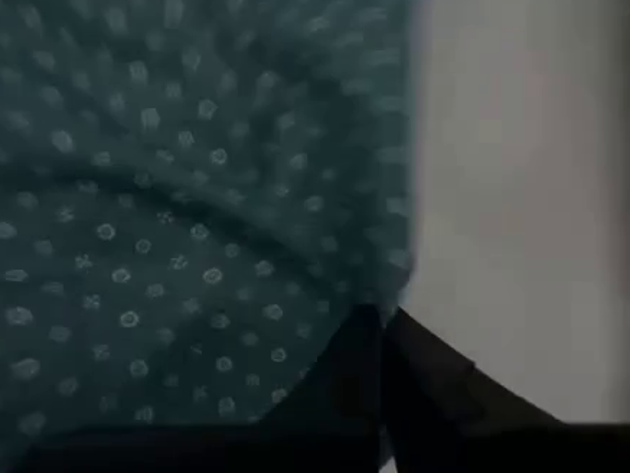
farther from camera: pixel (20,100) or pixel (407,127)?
Pixel (407,127)

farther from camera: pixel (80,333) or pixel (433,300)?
Pixel (433,300)

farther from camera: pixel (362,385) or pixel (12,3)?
Pixel (12,3)

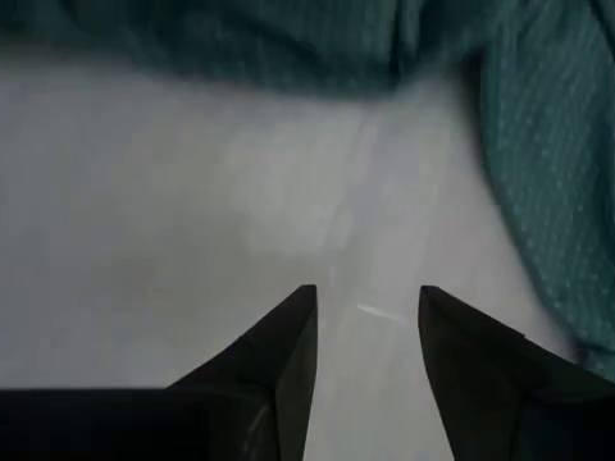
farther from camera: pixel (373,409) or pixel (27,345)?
Pixel (373,409)

